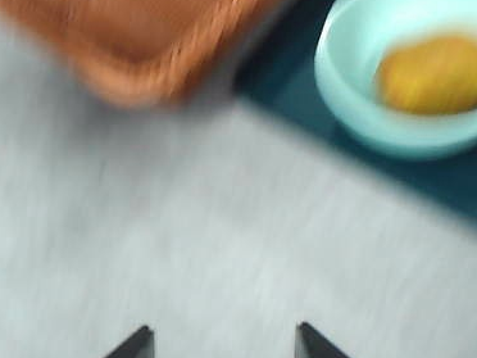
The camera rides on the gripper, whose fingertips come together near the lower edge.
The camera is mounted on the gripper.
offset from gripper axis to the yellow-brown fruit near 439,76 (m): 0.120 to the right, then 0.022 up
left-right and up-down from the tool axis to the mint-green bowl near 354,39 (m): 0.082 to the right, then 0.038 up
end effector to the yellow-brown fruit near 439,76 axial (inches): 8.7
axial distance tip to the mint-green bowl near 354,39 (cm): 26.7
